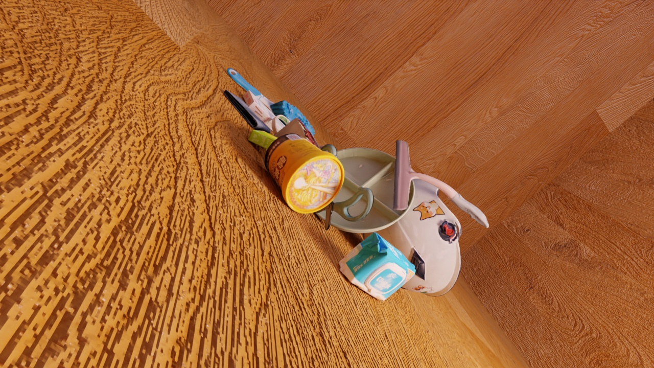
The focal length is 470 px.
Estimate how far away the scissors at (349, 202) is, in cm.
88.2
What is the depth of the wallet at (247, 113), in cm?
112.1
